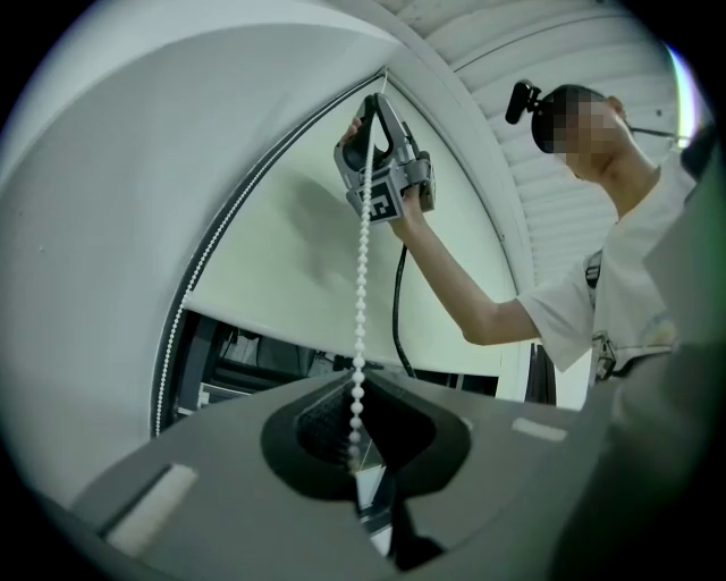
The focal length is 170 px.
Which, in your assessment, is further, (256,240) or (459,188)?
(459,188)

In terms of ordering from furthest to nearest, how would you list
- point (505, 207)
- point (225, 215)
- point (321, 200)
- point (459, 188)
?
point (505, 207), point (459, 188), point (321, 200), point (225, 215)

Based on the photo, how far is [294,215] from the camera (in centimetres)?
23.9

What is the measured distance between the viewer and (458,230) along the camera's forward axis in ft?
2.098

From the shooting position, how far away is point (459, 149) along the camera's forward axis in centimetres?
78.0

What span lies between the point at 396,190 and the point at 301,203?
15.1cm

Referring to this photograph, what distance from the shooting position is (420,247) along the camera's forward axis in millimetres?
256

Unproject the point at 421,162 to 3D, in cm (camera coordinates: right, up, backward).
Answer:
(8.1, 17.2, -19.6)

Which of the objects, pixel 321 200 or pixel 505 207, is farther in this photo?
pixel 505 207

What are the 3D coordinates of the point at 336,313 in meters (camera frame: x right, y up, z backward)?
(-0.039, -0.039, -0.259)

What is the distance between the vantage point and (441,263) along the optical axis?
259 mm

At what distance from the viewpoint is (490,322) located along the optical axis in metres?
0.263

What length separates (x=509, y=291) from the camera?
4.645ft

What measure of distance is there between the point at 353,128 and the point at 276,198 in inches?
5.78

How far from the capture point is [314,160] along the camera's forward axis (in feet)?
0.885

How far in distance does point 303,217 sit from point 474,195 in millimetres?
1269

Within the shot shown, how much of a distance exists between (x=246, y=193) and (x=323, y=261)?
154 mm

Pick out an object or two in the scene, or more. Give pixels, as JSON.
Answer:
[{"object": "chain", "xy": [363, 260]}]
